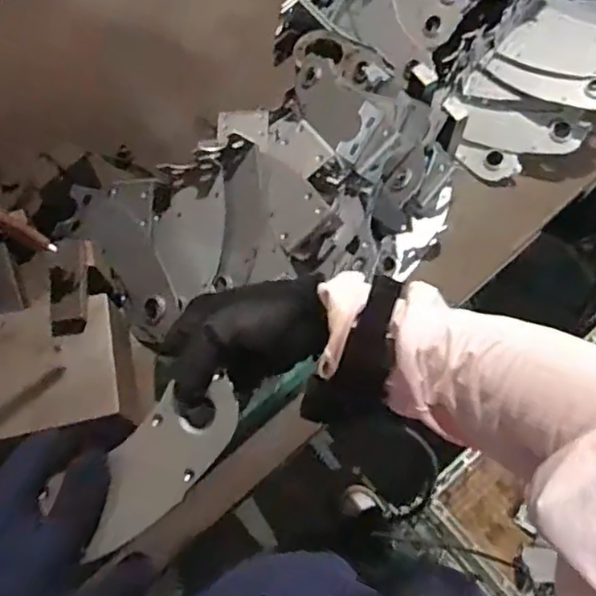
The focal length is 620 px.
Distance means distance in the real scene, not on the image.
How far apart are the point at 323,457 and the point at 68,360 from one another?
0.882 meters

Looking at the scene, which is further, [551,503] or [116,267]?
[116,267]

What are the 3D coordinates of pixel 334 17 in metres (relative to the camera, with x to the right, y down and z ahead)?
(0.050, -0.381, 0.828)

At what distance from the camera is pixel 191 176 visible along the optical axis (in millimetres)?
642

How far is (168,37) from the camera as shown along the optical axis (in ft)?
3.166

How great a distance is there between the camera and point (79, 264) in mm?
572

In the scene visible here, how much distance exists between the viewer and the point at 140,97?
974 millimetres

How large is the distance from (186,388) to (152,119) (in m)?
0.689

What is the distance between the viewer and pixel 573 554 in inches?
10.50

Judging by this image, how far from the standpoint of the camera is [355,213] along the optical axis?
68.7cm

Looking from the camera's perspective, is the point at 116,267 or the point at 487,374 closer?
the point at 487,374

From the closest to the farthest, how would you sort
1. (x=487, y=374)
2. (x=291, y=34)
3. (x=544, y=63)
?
(x=487, y=374) → (x=544, y=63) → (x=291, y=34)

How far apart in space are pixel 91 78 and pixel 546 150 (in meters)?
0.678

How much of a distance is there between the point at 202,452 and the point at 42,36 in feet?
2.600

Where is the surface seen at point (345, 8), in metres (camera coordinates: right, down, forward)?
(0.065, -0.391, 0.823)

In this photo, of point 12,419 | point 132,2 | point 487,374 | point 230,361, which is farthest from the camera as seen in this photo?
point 132,2

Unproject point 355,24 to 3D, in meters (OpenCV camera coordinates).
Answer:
(0.077, -0.367, 0.819)

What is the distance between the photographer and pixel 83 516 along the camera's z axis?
41.1cm

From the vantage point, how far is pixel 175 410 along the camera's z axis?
404 millimetres

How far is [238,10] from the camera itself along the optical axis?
0.964 m

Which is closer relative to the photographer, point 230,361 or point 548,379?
point 548,379

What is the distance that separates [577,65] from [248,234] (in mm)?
447

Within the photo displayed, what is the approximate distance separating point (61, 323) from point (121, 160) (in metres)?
0.263
